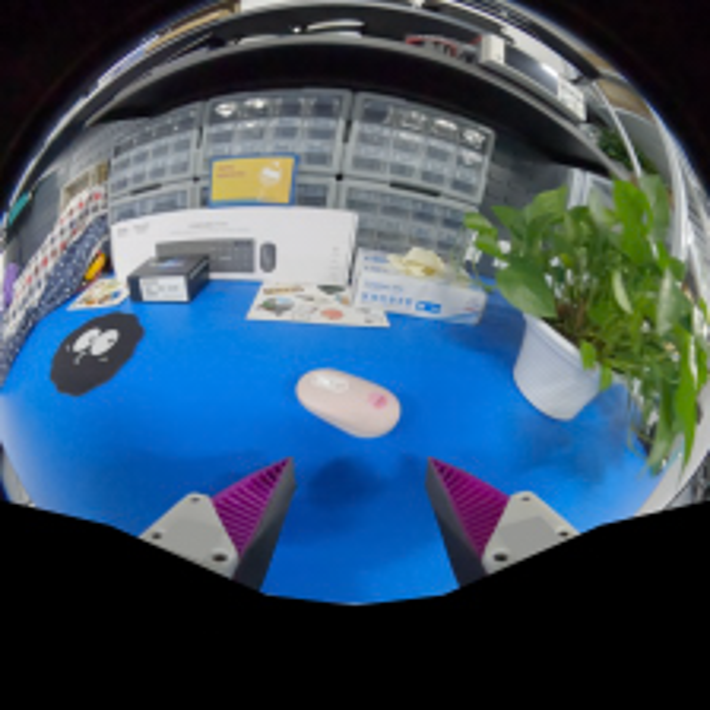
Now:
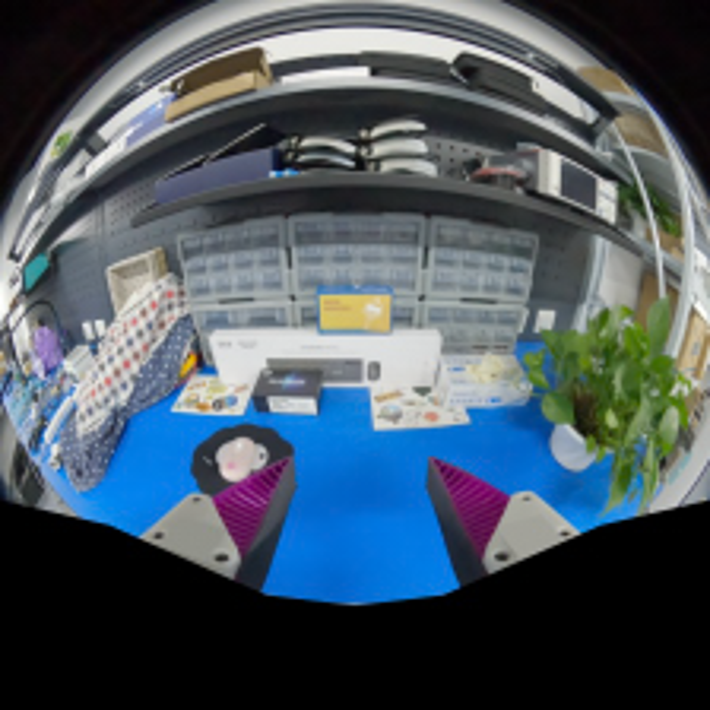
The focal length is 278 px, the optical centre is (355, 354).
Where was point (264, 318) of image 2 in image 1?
[166, 204]
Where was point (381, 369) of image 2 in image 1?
[277, 254]
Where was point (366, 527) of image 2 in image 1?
[177, 439]
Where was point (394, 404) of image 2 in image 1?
[286, 296]
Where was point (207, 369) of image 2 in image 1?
[113, 273]
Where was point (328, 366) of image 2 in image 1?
[215, 248]
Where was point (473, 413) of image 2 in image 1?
[397, 319]
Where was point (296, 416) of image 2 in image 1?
[166, 303]
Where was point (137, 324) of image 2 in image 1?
[62, 224]
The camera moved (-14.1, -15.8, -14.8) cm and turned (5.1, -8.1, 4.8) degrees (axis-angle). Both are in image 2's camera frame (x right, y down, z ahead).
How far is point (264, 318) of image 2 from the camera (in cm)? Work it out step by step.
Match in image 1: (166, 204)
Lens distortion: too large to triangulate
Estimated depth: about 64.0 cm
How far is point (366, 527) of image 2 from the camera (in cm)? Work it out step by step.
Match in image 1: (177, 439)
Lens distortion: too large to triangulate
Estimated depth: about 36.6 cm
